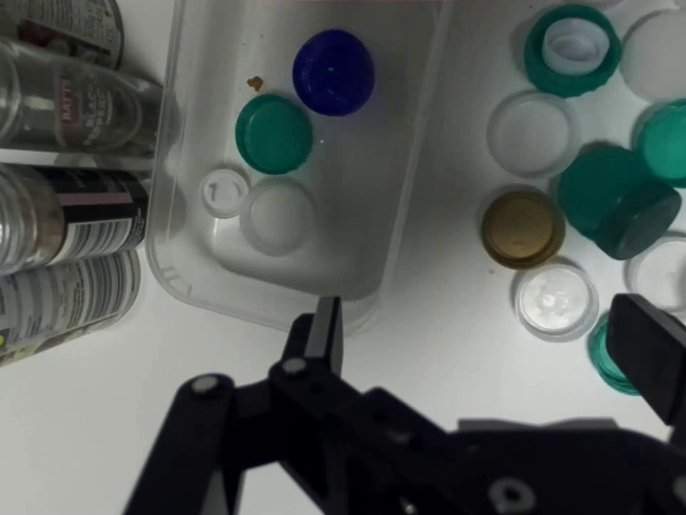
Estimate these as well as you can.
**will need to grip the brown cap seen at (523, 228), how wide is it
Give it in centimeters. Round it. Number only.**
4

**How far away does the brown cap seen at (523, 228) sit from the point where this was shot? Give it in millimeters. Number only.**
243

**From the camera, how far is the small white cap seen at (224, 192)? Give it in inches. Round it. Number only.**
10

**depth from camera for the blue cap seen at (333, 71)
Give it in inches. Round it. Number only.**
10

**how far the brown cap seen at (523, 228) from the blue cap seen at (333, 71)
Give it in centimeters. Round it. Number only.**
12

